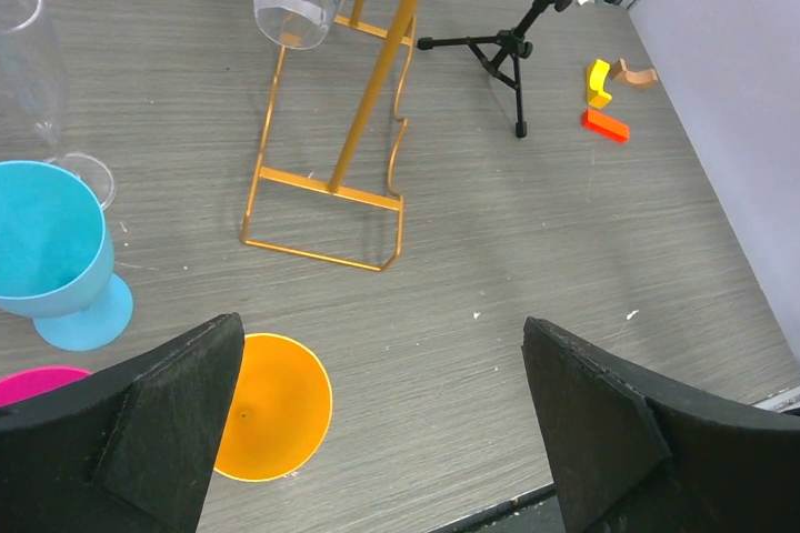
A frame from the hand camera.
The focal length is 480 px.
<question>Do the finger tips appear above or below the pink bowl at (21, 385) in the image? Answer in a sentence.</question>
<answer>The finger tips appear above the pink bowl at (21, 385) in the image.</answer>
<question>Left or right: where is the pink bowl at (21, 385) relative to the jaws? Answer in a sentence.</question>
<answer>To line up with the pink bowl at (21, 385), the gripper must shift left.</answer>
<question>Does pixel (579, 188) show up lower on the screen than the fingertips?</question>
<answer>No.</answer>
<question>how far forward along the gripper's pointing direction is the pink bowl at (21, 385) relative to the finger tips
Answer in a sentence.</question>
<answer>The axial distance from the jaws to the pink bowl at (21, 385) is 1.1 inches.</answer>
